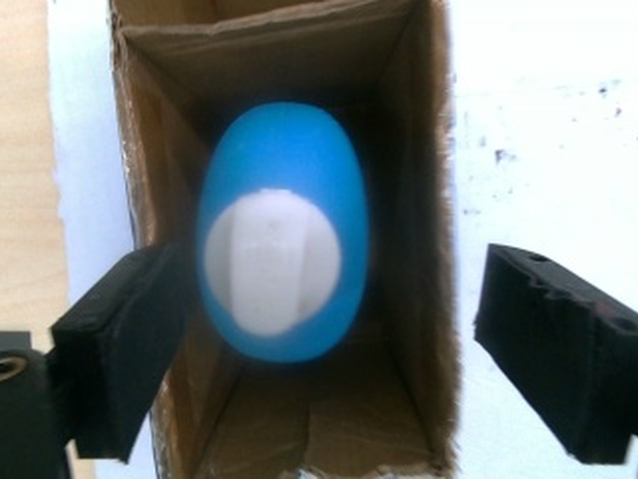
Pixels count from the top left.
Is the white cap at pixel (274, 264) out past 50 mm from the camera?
yes
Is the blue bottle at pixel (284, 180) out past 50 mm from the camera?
yes
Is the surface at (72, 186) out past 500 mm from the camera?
no
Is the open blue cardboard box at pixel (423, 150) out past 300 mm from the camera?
no
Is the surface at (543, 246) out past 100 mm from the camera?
yes
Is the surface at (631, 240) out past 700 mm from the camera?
no
